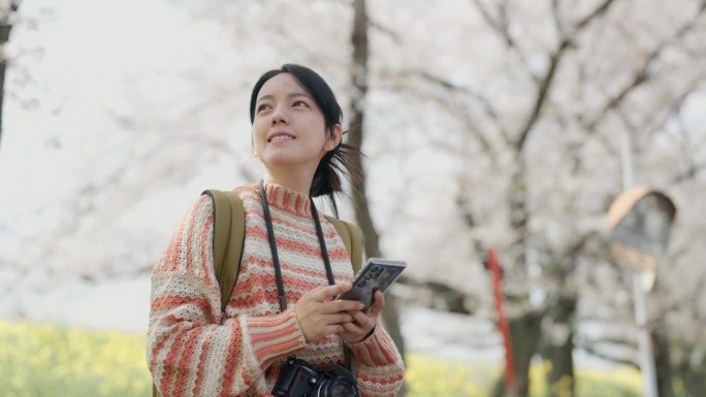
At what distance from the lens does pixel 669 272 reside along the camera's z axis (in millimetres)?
11875

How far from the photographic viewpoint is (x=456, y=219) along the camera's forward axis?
1184cm

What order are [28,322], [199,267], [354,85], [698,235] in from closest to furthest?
1. [199,267]
2. [354,85]
3. [28,322]
4. [698,235]

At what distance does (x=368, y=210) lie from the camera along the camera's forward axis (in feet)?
20.3

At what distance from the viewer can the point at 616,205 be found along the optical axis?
7.13 metres

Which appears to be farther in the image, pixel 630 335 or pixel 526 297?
pixel 630 335

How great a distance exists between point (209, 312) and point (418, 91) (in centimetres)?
943

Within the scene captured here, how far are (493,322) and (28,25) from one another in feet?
33.2

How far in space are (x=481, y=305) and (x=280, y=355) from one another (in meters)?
10.5

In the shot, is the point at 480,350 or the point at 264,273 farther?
the point at 480,350

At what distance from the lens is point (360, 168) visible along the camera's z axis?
96.0 inches

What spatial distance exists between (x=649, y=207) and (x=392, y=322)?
2.75m

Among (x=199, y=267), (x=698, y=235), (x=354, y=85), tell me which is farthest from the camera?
(x=698, y=235)

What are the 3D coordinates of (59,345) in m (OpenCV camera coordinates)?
(-3.42, 1.72, 9.45)

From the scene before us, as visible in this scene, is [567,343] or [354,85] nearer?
[354,85]

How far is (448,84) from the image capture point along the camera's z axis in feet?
36.6

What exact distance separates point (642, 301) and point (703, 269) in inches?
204

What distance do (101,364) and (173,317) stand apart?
7811 millimetres

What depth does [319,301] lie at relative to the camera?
5.21 feet

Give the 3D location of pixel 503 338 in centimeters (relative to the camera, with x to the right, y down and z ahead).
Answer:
(164, 154, 887)

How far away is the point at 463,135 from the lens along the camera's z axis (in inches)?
456

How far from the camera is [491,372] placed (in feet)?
42.4

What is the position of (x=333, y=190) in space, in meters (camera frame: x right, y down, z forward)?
(-0.05, -0.02, 2.19)
